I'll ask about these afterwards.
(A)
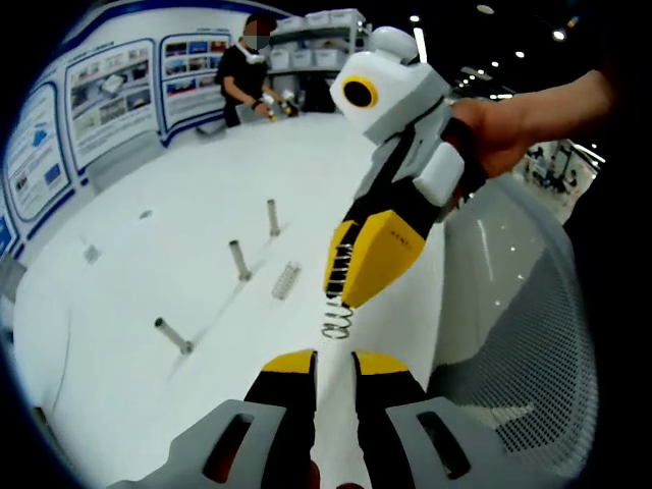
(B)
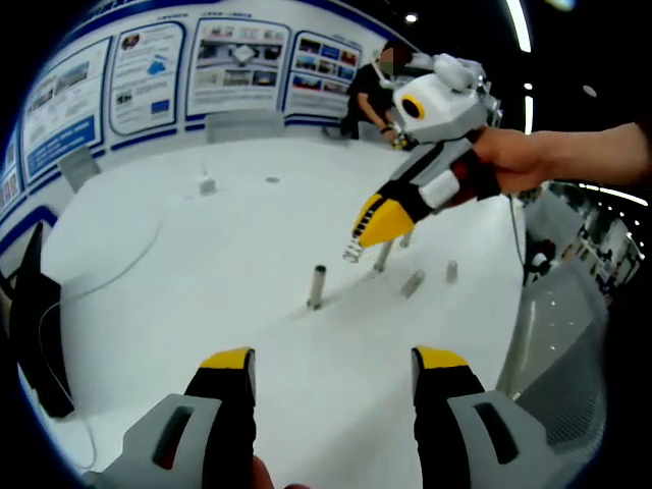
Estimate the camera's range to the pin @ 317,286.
21.4 cm.
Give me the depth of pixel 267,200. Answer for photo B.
42.5 cm.
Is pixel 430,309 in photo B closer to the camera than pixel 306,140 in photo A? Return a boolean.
True
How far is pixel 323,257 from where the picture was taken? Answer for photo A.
29.5 cm.
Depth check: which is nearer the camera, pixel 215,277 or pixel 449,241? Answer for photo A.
Pixel 215,277.
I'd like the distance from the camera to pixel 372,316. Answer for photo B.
24.3 cm.
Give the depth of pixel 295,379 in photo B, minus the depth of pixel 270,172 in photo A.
-34.0 cm.
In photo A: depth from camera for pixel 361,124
14.8 cm.
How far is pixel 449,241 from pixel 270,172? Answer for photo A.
44.0 cm.
